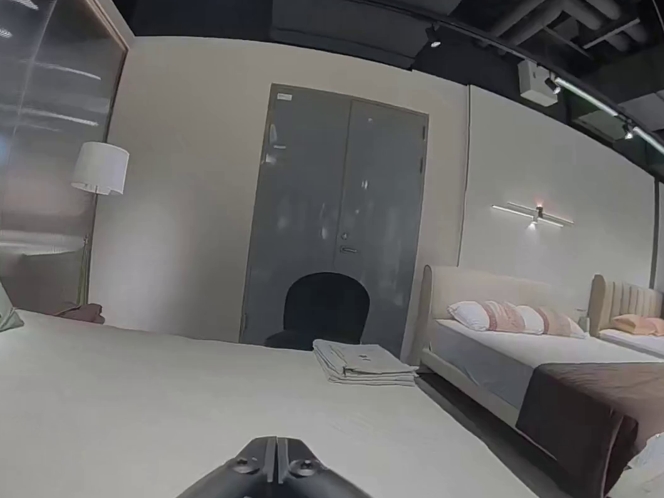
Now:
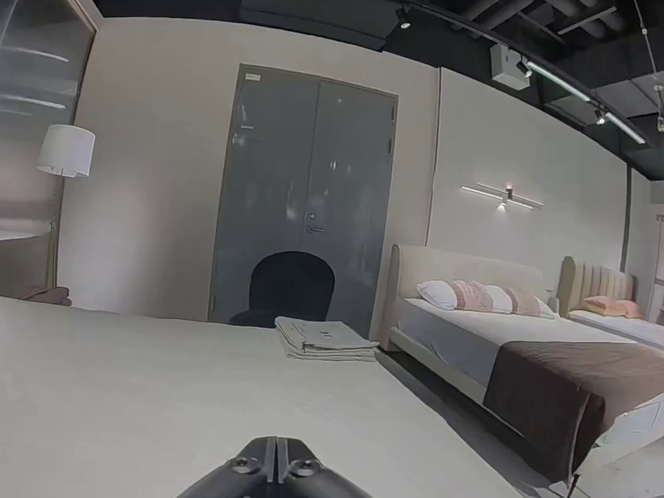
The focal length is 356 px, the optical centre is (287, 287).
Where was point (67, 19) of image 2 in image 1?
[100, 37]
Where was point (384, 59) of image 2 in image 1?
[414, 77]
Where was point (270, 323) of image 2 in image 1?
[307, 346]
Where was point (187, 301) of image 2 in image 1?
[219, 320]
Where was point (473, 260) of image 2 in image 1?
[505, 280]
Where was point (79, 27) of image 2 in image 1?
[111, 46]
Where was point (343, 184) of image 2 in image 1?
[375, 204]
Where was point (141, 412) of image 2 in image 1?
[185, 437]
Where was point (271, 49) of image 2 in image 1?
[302, 69]
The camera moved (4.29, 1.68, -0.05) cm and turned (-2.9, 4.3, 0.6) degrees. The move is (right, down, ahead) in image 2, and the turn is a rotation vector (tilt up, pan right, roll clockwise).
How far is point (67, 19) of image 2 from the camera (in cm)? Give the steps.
In image 1: (100, 37)
Lens distortion: too large to triangulate
Estimated depth: about 190.2 cm
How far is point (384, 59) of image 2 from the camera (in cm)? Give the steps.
In image 1: (414, 77)
Lens distortion: too large to triangulate
Estimated depth: about 280.4 cm
